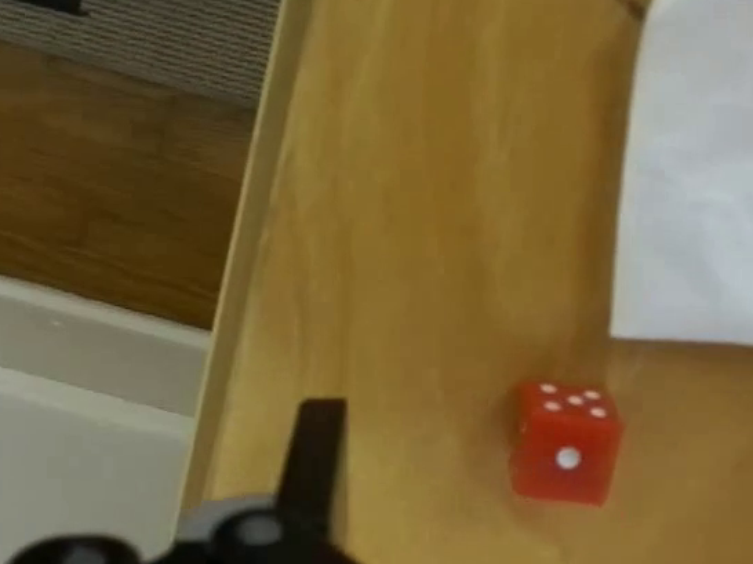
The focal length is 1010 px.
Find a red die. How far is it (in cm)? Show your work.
Location: (568, 436)
Opposite edges: (560, 499), (572, 387)
Size in the image = √((572 − 560)² + (499 − 387)²) = 113 px
Physical size ≈ 1.9 cm
Distance from the camera = focal length × physical size / size in the image = 1010 × 1.9 / 113 = 17.0 cm
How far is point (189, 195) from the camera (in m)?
0.966
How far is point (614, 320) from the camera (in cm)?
16.3
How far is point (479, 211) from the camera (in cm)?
16.3
